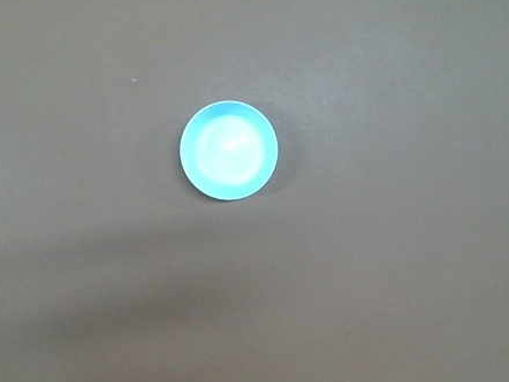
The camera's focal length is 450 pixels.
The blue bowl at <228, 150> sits 58.0 cm from the camera.
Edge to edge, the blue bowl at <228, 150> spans 12.3 cm.
